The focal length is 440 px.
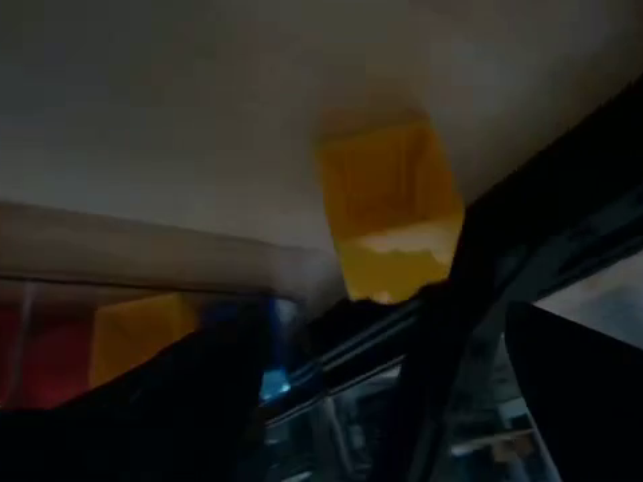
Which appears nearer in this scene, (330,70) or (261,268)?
(330,70)

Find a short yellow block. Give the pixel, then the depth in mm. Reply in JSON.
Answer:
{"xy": [391, 201], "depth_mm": 105}

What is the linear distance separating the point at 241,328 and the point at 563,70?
0.099 m

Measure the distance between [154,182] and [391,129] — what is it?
6.5 cm

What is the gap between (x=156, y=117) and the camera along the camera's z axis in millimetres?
101

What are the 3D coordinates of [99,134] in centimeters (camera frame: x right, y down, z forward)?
(-5.1, -2.4, 10.3)

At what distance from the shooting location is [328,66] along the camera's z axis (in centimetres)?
9.6

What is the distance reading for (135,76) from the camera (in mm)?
91

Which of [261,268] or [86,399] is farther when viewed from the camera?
[261,268]

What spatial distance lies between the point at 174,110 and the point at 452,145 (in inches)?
2.95

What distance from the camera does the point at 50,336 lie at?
16.5 cm

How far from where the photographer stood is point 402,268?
0.116 metres

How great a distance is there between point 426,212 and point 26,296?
0.474 feet

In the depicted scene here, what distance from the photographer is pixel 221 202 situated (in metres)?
0.133

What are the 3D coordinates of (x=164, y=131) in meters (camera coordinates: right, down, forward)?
(-0.037, -0.026, 0.105)

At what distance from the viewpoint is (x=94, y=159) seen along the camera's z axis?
0.110 m

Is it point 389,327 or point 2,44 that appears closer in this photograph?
point 2,44

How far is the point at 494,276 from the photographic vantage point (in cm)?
14.5
